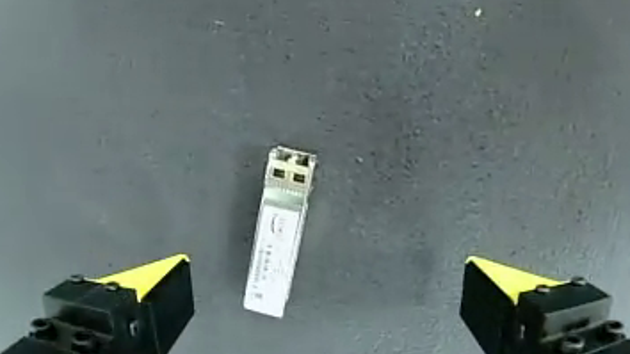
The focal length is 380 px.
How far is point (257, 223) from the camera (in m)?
0.123
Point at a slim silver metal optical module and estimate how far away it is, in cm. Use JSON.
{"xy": [290, 169], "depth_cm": 11.3}
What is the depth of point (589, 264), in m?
0.113
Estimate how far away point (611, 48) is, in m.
0.112
